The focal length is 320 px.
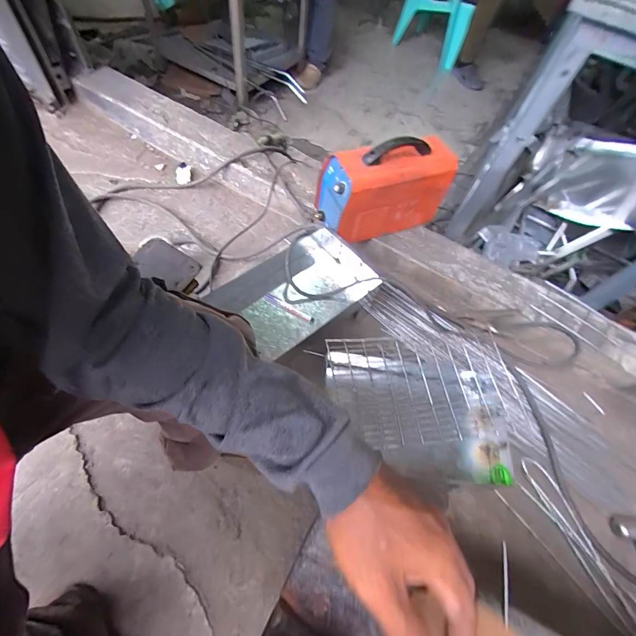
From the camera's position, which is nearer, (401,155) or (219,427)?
(219,427)

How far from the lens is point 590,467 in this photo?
0.777 m

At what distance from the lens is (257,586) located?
0.616 metres

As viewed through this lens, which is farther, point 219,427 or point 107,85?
point 107,85

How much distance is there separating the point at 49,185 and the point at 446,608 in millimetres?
342

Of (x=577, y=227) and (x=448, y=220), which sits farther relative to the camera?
(x=448, y=220)

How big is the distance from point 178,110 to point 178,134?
0.120 m

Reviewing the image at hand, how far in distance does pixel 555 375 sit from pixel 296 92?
5.718ft

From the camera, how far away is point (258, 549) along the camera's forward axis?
2.114ft

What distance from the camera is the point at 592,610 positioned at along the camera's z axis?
624 millimetres

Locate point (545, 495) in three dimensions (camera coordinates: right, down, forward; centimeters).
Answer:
(50.0, 38.8, 71.0)

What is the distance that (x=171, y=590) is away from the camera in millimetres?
602

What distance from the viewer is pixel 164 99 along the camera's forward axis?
1119mm

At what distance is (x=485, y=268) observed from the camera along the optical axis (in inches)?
35.88

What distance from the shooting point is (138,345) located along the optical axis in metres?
0.245

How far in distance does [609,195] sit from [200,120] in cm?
160.7

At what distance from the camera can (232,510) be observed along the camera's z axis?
66.9cm

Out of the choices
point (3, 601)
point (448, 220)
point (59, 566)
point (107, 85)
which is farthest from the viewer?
point (448, 220)

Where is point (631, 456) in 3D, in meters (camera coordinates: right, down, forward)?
(0.765, 0.338, 0.789)

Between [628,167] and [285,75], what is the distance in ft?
5.310

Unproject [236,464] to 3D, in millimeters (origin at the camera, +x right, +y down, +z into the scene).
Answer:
(-175, 316, 698)

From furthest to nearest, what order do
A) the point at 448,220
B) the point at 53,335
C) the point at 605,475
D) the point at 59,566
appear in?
1. the point at 448,220
2. the point at 605,475
3. the point at 59,566
4. the point at 53,335

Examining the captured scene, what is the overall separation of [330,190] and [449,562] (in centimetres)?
78.3
